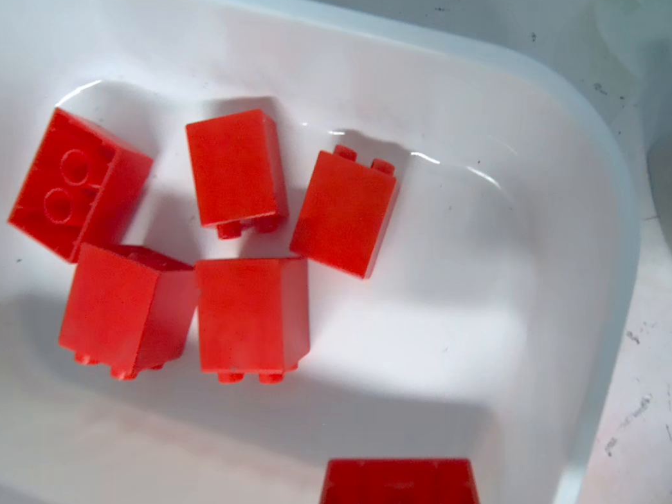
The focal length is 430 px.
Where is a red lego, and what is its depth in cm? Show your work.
Location: (85, 179)
Opposite edges: (55, 251), (106, 132)
Span in the image = sqrt((106 - 55)**2 + (251 - 132)**2) = 129 px
True span ~ 4.9 cm
Depth = focal length * true span / span in the image = 430 * 4.9 / 129 = 16.3 cm
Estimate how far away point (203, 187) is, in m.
0.169
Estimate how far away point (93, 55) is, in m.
0.171
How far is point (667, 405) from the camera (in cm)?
17.5
